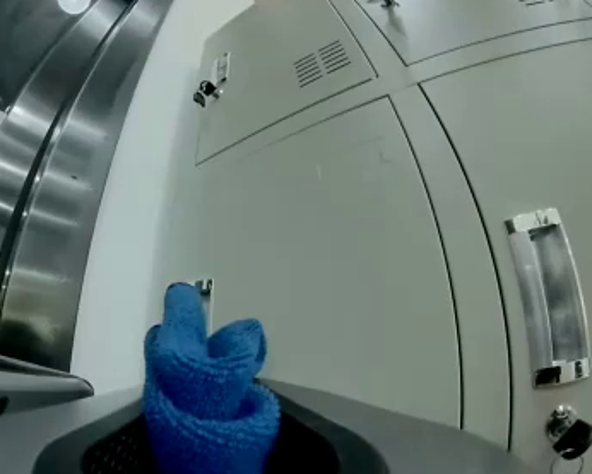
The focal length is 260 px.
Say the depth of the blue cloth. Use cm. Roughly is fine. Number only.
6

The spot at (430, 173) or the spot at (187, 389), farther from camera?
spot at (430, 173)

